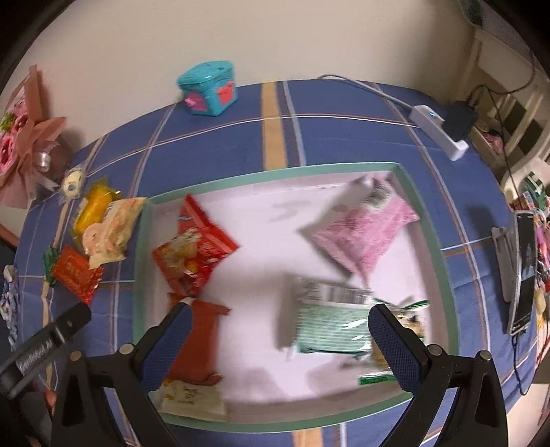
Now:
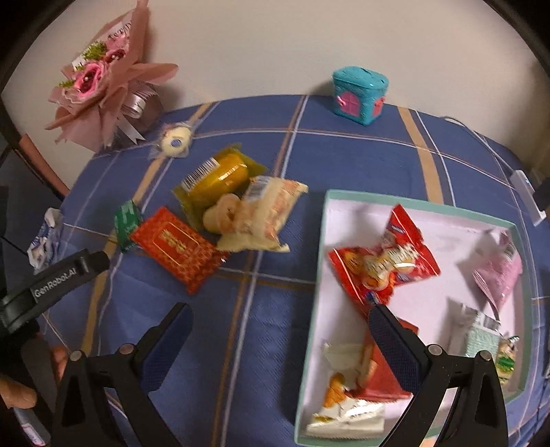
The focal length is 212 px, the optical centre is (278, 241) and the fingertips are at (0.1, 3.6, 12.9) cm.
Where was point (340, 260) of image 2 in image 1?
[159, 257]
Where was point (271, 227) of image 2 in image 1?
[109, 244]
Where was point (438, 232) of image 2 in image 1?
[275, 201]
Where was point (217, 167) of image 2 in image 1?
[86, 204]
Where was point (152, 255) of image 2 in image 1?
[64, 283]
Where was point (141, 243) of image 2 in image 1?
[58, 276]
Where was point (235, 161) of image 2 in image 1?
[98, 194]
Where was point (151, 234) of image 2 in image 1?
[62, 267]
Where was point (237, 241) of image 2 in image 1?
[97, 260]
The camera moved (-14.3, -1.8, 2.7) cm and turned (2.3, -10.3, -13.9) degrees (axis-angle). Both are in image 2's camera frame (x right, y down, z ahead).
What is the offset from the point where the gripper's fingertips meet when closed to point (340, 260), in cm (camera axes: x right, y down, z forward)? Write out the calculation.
Match in image 1: (159, 257)
Lens distortion: too large to triangulate
Estimated depth ≈ 18.6 cm
Right of the camera ≈ 5.6 cm
Down from the camera ≈ 1.6 cm
Offset = (right, down, depth) − fingertips = (5.6, 1.6, 18.6) − (0.1, 3.6, 12.9) = (5.5, -2.0, 5.7) cm
Between the fingers? no
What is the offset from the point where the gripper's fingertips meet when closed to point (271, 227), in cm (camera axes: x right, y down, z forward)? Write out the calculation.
Match in image 1: (109, 244)
Lens distortion: too large to triangulate
Estimated depth ≈ 18.3 cm
Right of the camera = (x − centre x) × depth / focal length = (271 − 278) × 18.3 / 212 = -0.6 cm
Down from the camera = (y − centre y) × depth / focal length = (227 − 241) × 18.3 / 212 = -1.2 cm
Offset = (right, down, depth) − fingertips = (-0.6, -1.2, 18.3) − (0.1, 3.6, 12.9) = (-0.7, -4.8, 5.4) cm
Between the fingers? no
